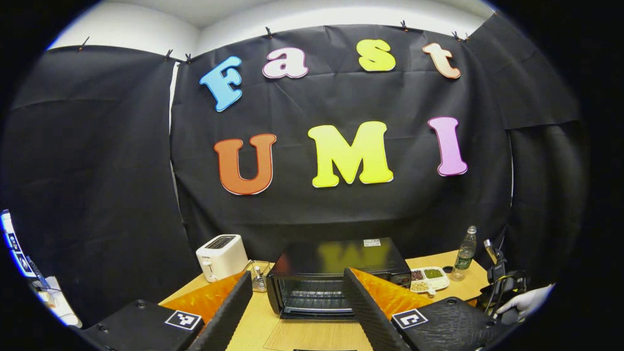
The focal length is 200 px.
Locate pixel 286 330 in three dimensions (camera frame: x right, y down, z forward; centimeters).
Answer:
(-6.1, 47.1, 37.6)

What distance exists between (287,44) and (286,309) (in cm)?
134.8

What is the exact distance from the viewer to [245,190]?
0.90m

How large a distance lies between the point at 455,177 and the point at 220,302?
39.34 inches

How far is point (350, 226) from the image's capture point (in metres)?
0.82

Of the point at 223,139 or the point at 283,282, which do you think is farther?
the point at 223,139

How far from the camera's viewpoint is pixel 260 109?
90.9 cm

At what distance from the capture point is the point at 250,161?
0.90 metres

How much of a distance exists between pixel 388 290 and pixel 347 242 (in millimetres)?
505

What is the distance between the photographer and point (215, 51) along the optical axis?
0.94 metres

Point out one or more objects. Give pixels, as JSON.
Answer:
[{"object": "white glove", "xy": [520, 303]}]

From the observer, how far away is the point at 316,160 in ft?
2.83

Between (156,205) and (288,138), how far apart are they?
2.554ft

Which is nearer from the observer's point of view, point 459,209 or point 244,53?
point 459,209

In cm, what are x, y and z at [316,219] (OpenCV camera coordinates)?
(1.9, 21.6, 84.5)

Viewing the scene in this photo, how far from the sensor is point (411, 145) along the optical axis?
80.9 cm

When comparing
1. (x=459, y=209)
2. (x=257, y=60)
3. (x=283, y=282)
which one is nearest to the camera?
(x=283, y=282)

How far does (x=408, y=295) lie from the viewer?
8.9 cm
